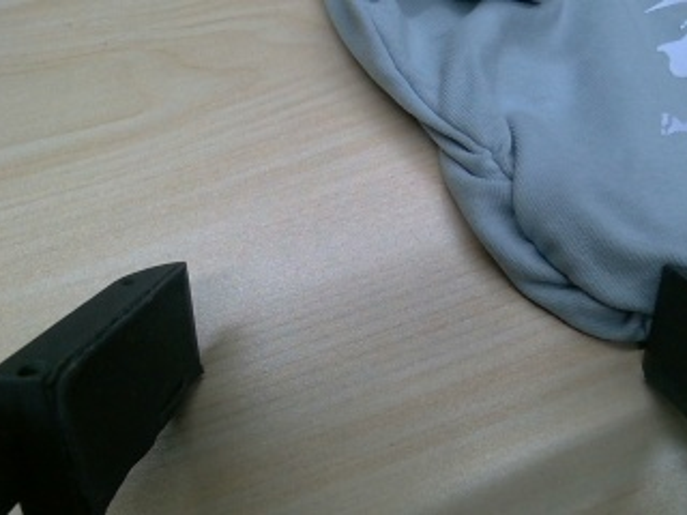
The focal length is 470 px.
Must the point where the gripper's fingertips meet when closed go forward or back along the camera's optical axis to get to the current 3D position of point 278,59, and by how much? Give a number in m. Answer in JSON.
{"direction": "forward", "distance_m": 0.025}

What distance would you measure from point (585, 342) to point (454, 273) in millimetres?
31

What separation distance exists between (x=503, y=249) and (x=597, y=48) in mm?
69

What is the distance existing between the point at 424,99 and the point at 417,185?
0.075 feet

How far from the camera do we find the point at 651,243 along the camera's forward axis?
0.271 feet

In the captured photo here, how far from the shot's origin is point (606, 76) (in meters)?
0.117

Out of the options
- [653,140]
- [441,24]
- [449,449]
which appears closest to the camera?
[449,449]

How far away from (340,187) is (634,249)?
0.216ft

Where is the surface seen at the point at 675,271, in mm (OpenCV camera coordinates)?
(56, 2, 74)

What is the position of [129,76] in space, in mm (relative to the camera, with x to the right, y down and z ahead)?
(-61, -52, 138)

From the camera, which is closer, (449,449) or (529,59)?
(449,449)

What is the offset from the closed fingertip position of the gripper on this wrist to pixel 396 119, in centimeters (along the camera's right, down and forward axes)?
(-0.4, -4.5, 1.2)

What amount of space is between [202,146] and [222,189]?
0.050 ft

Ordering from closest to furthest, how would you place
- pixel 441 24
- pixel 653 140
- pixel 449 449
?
pixel 449 449 → pixel 653 140 → pixel 441 24

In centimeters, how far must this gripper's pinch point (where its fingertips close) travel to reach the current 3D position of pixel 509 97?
5.4

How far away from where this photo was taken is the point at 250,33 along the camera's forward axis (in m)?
0.143

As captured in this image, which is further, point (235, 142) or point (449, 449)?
point (235, 142)

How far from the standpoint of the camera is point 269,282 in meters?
0.106

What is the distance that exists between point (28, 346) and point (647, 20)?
0.168m

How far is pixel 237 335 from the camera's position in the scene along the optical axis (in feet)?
0.330

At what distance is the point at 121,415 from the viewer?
0.226ft

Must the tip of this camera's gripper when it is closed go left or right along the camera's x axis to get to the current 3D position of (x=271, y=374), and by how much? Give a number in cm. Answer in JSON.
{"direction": "left", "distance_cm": 3.3}

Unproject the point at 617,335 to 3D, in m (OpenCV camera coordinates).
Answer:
(0.057, 0.016, 0.093)

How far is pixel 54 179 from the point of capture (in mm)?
123

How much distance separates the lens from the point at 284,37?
14.1 cm

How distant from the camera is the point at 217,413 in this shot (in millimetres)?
94

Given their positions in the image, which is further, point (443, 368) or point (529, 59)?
point (529, 59)
